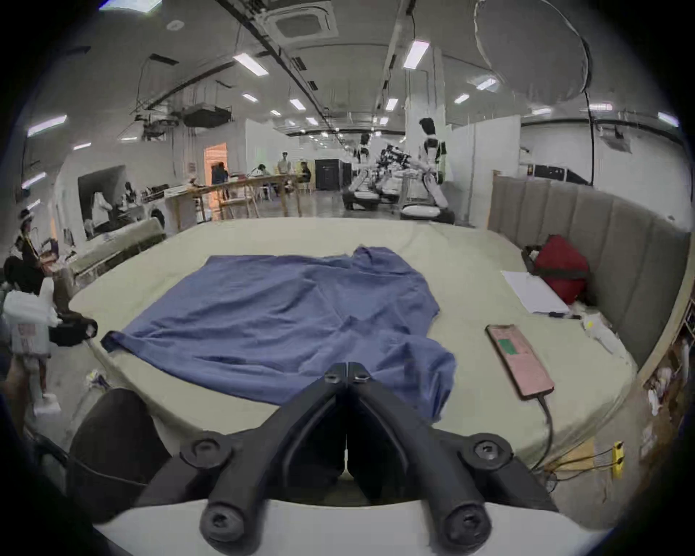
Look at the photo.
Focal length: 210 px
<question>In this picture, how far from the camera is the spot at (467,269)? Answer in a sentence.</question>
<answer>Seen from the camera, the spot at (467,269) lies at a depth of 54.3 cm.</answer>
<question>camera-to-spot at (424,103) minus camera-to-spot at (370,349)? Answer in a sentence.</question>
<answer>Along the viewing axis, the spot at (424,103) lies beyond the spot at (370,349) by 380.2 cm.</answer>
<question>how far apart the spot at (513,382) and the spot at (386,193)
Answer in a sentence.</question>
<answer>As the crow flies, the spot at (513,382) to the spot at (386,193) is 482.5 cm.</answer>
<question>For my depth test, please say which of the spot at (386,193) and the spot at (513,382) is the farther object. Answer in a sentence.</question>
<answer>Between the spot at (386,193) and the spot at (513,382), the object deeper in the scene is the spot at (386,193).</answer>
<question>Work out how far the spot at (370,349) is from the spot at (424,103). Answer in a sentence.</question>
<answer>Measured point to point, the spot at (370,349) and the spot at (424,103) are 659.4 cm apart.</answer>
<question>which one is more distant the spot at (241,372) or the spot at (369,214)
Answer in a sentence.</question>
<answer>Looking at the spot at (241,372) and the spot at (369,214), the one further back is the spot at (369,214).</answer>
